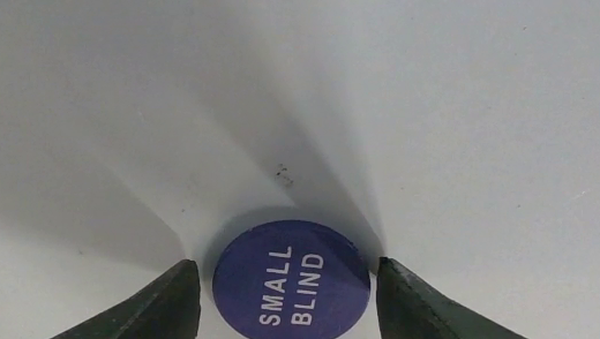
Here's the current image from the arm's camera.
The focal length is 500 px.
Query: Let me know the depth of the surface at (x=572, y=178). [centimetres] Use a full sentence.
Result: Relative to the camera, the surface at (x=572, y=178) sits at a depth of 13.7 centimeters.
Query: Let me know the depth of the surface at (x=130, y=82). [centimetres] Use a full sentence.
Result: Relative to the camera, the surface at (x=130, y=82) sits at a depth of 12.4 centimeters.
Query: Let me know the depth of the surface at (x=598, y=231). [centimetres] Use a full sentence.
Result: Relative to the camera, the surface at (x=598, y=231) sits at a depth of 14.5 centimeters.
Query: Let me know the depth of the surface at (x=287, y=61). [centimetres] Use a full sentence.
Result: Relative to the camera, the surface at (x=287, y=61) sits at a depth of 12.3 centimeters.
